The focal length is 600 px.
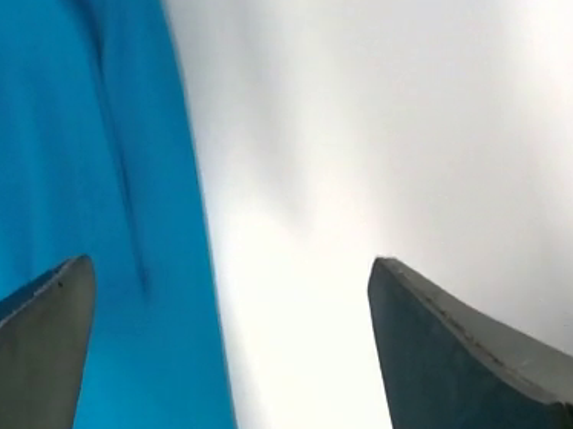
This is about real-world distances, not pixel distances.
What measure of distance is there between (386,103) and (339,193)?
0.049m

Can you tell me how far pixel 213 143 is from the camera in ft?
0.968

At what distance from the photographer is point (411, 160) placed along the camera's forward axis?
295 millimetres

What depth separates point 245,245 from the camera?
0.970 feet

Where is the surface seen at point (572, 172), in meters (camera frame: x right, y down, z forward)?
(0.134, -0.019, 0.294)

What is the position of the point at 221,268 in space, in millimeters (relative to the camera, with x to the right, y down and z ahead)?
(-33, 27, 296)

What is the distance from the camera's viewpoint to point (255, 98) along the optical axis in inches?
11.62

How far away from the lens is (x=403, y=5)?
29.4 cm

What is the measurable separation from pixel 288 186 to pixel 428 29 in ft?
0.323

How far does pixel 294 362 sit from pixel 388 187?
0.099 m

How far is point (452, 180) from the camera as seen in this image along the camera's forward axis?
29.5cm

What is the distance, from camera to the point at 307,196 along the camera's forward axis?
29.6 centimetres

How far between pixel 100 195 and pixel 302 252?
0.102m

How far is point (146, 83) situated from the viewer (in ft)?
0.866

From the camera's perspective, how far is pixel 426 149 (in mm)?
295

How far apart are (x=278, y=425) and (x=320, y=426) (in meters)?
0.022

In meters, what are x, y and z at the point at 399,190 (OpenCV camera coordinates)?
(0.054, -0.011, 0.296)

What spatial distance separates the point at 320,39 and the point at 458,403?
0.228 m
